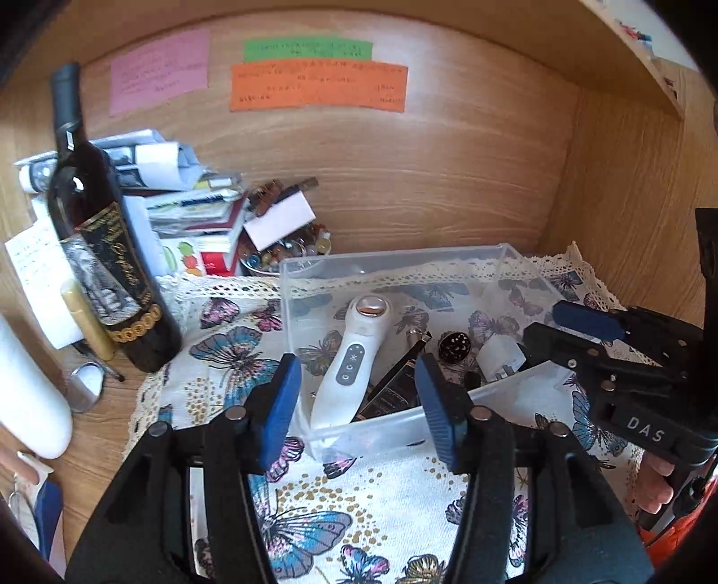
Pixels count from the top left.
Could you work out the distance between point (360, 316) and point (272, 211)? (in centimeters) 14.0 centimeters
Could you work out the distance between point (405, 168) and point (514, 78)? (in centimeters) 22.8 centimeters
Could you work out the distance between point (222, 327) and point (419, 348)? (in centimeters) 18.8 centimeters
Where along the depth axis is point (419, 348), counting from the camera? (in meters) 0.235 meters
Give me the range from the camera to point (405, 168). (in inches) 13.3 inches
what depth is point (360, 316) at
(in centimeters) 23.8 centimeters
